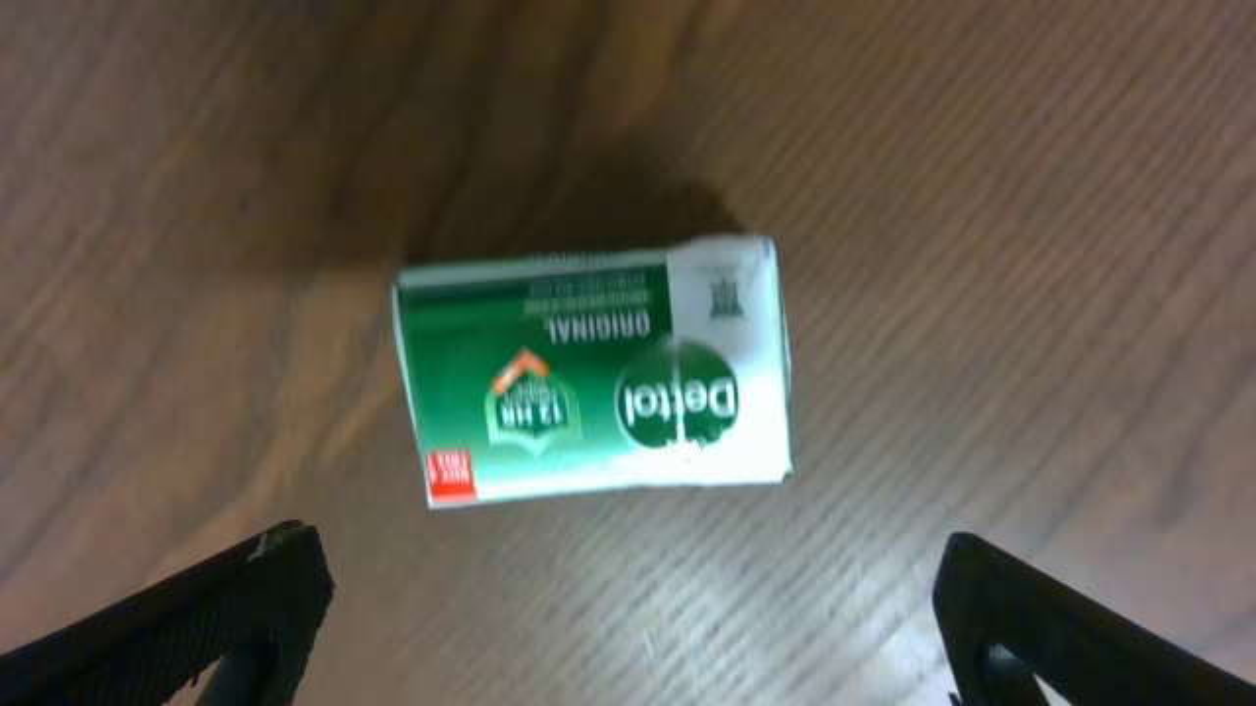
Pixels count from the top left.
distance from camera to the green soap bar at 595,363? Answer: About 14.2 cm from the camera.
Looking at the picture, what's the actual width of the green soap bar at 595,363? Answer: 5.4 cm, roughly.
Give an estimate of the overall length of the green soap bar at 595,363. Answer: About 8.7 cm.
